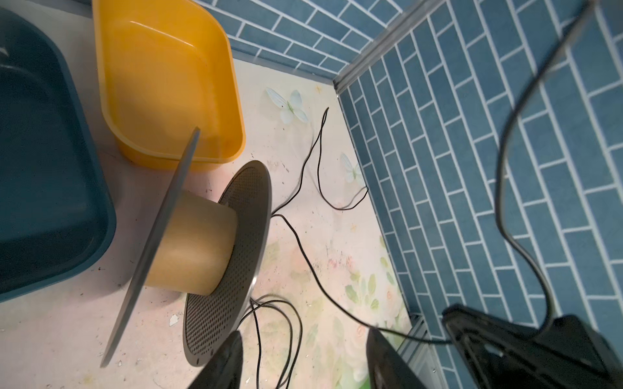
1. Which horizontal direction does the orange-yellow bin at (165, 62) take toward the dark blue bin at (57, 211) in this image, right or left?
left
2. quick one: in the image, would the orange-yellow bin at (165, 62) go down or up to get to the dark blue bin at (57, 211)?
down
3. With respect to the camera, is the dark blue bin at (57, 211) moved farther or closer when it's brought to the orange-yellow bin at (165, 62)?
farther
